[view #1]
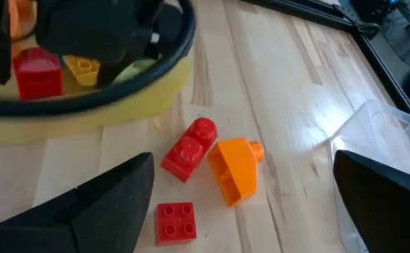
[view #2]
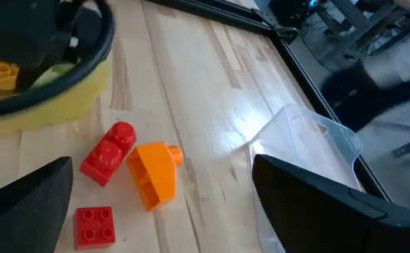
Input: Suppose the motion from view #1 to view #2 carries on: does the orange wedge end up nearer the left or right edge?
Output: Left
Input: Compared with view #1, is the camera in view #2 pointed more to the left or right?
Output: Right
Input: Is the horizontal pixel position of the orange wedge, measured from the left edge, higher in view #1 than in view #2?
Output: Yes
